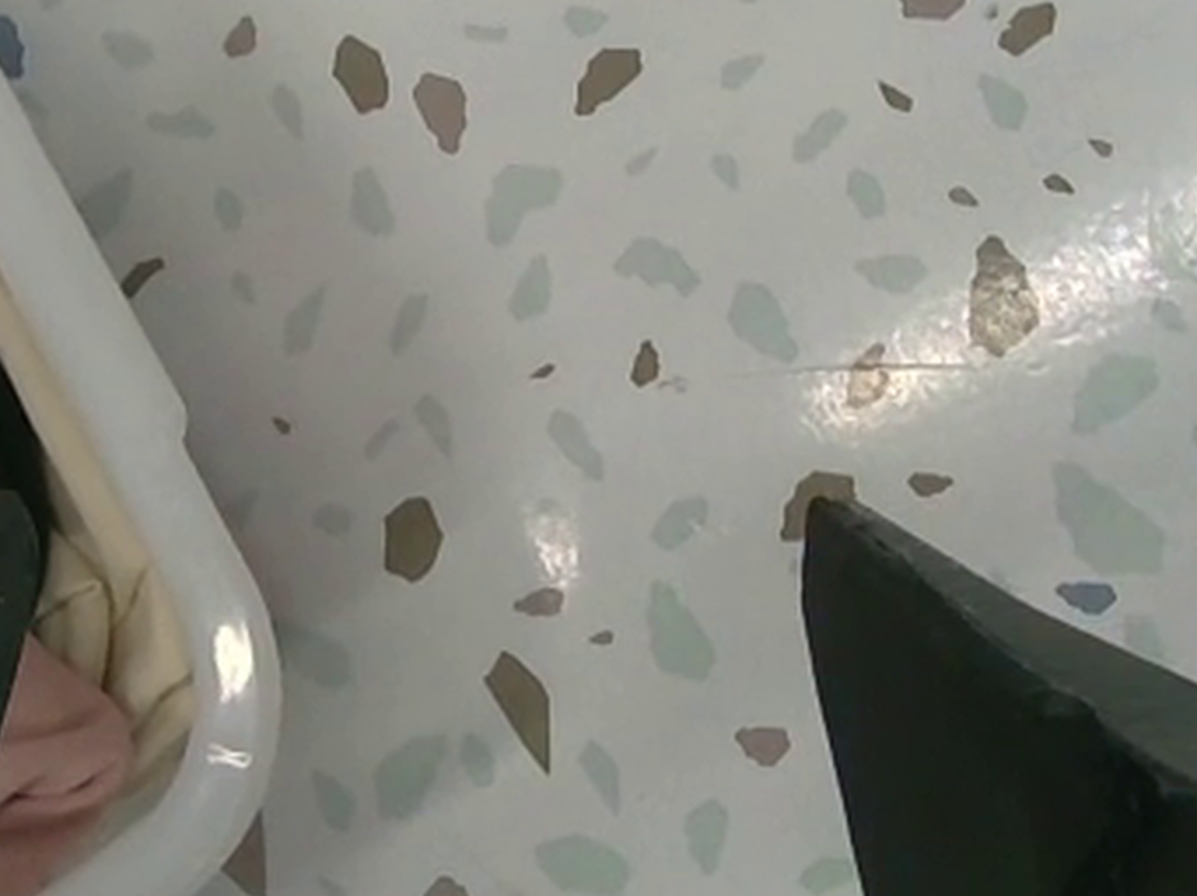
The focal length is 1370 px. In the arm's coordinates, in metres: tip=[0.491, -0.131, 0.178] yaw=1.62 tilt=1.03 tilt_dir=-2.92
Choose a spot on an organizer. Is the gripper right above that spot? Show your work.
Organizer: at (166, 841)
Where the gripper would land: (647, 522)
Offset right in the picture ≈ -0.058 m
Offset up in the picture ≈ -0.049 m
Picture right, in the arm's axes = (cos(yaw), sin(yaw)) = (cos(1.62), sin(1.62)) = (-0.049, 0.999)
Picture up, in the arm's axes = (-sin(yaw), cos(yaw)) = (-0.999, -0.049)
Move = offset right × picture right + offset up × picture up = -0.058 × (-0.049, 0.999) + (-0.049) × (-0.999, -0.049) = (0.052, -0.056) m
Target = tip + move = (0.491, -0.131) + (0.052, -0.056) = (0.543, -0.187) m
Distance to move = √(0.052² + (-0.056)²) = 0.076 m
Lined up (within 0.02 m)? 0.076 ≥ 0.02, so no
